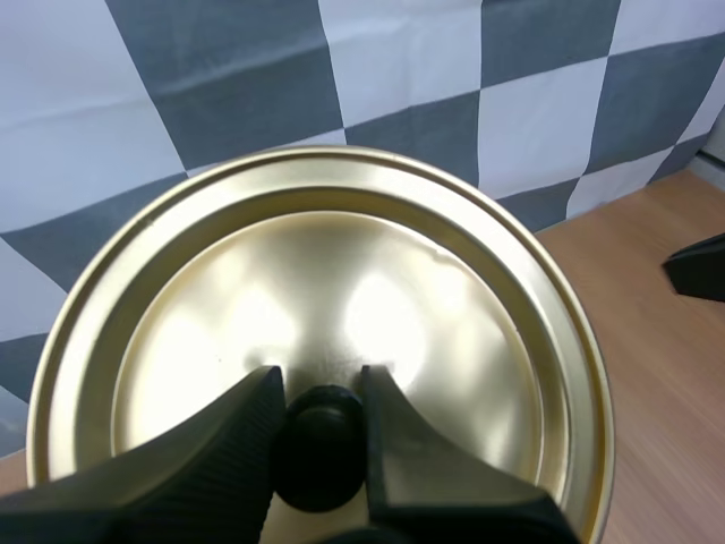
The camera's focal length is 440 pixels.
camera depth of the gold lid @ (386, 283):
149 millimetres.
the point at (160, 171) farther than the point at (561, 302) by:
259 millimetres.
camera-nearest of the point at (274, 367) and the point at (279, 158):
The point at (274, 367).
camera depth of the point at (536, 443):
142 millimetres.
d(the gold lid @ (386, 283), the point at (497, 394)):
52 millimetres.
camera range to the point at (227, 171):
145 millimetres.
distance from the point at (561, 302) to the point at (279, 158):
103 millimetres.
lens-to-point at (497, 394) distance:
144 millimetres.
